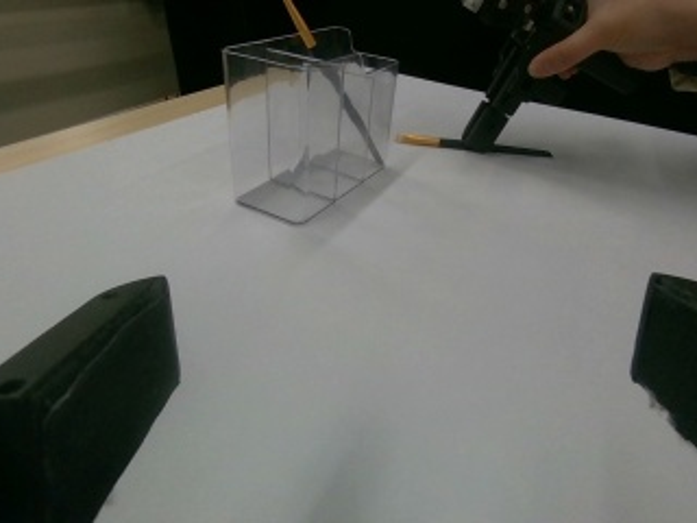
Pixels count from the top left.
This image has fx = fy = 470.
Input: What's the depth of the point at <199, 245> in this frame?
Output: 28.9 cm
Input: What is the depth value of the point at <75, 88>?
Output: 143.8 cm
Input: I want the one farther from the camera, the worktop seen at <438, 284> or the point at <72, 31>.
Output: The point at <72, 31>
Input: depth from camera for the point at <31, 147>
Output: 42.8 cm
Input: How far is the point at <275, 432> from where the picture was taken?
Output: 18.6 cm
Input: Find the distance between the point at <168, 51> and the camera.
Output: 166.3 cm
Input: please estimate depth for the point at <249, 131>
Output: 29.4 cm
